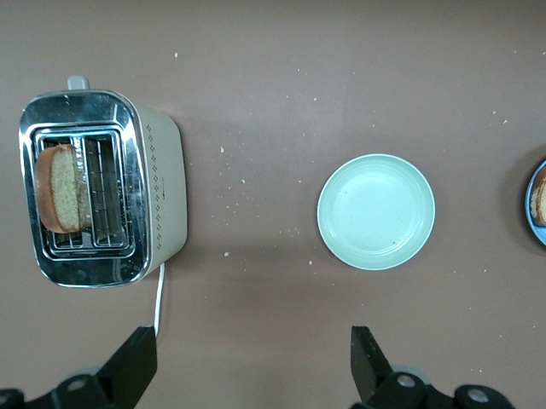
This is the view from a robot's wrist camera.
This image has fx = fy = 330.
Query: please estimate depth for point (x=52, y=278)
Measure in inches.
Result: 16.5
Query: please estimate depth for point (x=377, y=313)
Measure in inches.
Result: 23.7
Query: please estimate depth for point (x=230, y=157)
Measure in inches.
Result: 22.6
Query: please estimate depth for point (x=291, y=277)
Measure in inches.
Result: 23.5
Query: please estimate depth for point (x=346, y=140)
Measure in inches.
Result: 22.3
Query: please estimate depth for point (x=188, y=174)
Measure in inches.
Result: 22.8
